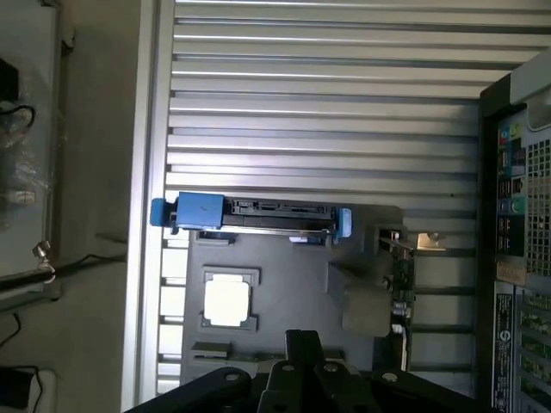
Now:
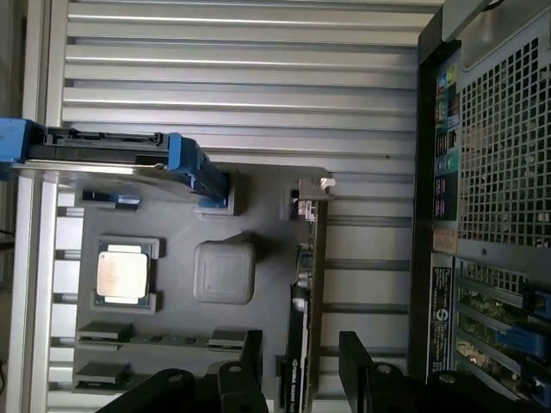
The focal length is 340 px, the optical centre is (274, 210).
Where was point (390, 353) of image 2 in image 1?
[457, 368]
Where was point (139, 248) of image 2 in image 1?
[240, 277]
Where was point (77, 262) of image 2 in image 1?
[182, 289]
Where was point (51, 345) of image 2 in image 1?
[158, 361]
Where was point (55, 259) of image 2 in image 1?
[161, 286]
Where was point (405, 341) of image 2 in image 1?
[471, 357]
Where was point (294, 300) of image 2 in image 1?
[392, 326]
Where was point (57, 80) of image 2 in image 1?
[162, 128]
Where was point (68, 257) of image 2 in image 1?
[170, 283]
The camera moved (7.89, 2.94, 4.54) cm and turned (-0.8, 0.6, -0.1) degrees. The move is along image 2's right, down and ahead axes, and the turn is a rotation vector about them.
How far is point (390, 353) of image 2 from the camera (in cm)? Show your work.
In image 1: (457, 368)
Lens distortion: small
Without the rotation = (457, 368) rotated by (0.8, -0.6, 0.1) degrees = (451, 362)
Parallax in x = 451 - 390 = 61 px
Pixels from centre = 451 - 274 = 177 px
Depth = (focal length * move right - pixels from centre * move ahead) / parallax = (340 * 7.89 - 177 * 4.54) / 61 = (2682.6 - 803.58) / 61 = 1879.02 / 61 = 30.8 cm
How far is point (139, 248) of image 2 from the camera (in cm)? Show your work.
In image 1: (240, 277)
Lens distortion: small
Without the rotation = (240, 277) rotated by (0.8, -0.6, 0.1) degrees = (236, 272)
Parallax in x = 236 - 139 = 97 px
Pixels from centre = 236 - 274 = -38 px
Depth = (focal length * move right - pixels from centre * move ahead) / parallax = (340 * 7.89 - (-38) * 4.54) / 97 = (2682.6 - (-172.52)) / 97 = 2855.12 / 97 = 29.4 cm
